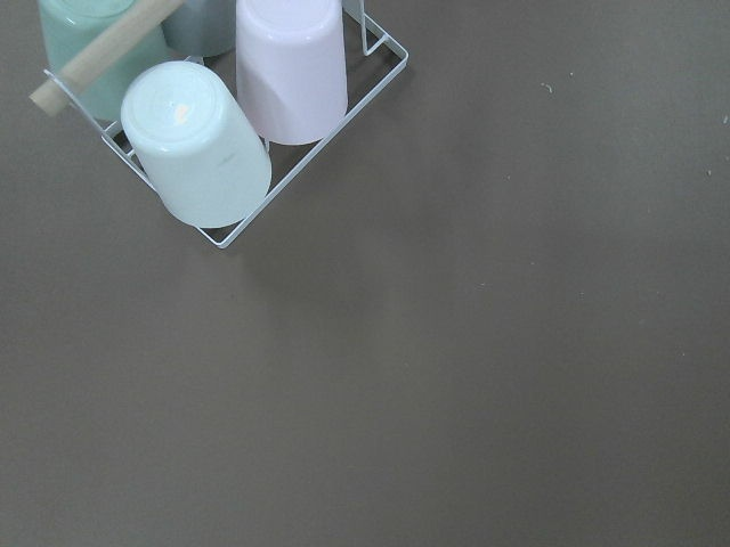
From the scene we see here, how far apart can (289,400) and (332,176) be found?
0.184m

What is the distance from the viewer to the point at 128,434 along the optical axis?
39.8 cm

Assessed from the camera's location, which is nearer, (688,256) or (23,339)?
(23,339)

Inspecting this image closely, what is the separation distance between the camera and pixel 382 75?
17.93 inches

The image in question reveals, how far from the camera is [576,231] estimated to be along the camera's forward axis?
1.470 feet

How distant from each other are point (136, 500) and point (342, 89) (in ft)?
1.085

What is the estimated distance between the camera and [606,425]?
0.426m

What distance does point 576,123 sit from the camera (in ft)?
1.519

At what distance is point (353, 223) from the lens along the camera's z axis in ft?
1.427

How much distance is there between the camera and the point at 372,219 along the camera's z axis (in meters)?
0.437

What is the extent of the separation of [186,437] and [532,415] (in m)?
0.269

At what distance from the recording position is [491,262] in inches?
17.26

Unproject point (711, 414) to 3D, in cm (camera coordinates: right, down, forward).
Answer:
(28.3, 11.3, 43.3)

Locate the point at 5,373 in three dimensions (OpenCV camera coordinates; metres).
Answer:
(-0.271, 0.073, 0.398)

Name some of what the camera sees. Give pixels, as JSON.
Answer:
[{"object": "wire rack", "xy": [229, 234]}]

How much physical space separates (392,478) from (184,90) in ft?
1.006
